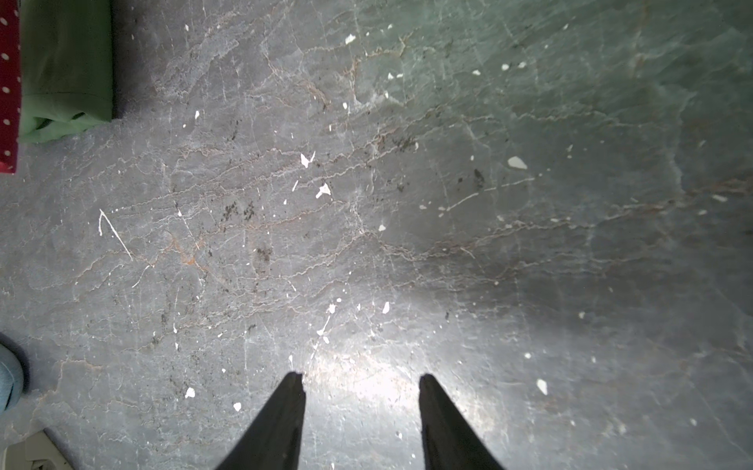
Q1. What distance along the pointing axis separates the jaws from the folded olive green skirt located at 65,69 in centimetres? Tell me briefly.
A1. 19.2 cm ahead.

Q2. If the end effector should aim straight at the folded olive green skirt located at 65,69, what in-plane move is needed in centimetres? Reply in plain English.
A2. 25.3 cm to the left and 10.6 cm up, then it's aligned.

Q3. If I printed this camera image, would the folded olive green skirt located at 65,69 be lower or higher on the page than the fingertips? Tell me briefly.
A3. The folded olive green skirt located at 65,69 is higher in the camera image.

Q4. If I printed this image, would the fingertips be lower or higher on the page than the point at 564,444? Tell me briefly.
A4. In the image, the fingertips appear higher than the point at 564,444.

